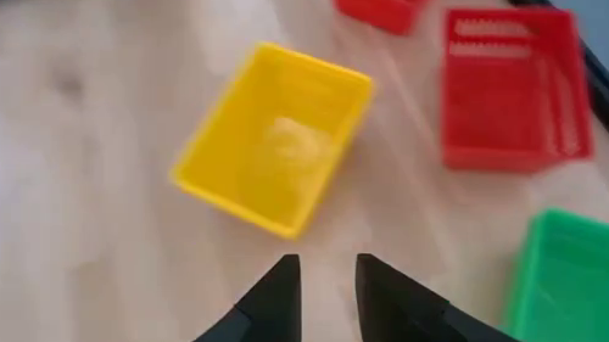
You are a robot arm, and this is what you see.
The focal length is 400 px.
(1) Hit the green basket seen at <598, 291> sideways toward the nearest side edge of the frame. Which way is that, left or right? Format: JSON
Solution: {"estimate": "right"}
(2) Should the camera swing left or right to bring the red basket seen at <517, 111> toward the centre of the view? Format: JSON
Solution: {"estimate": "right"}
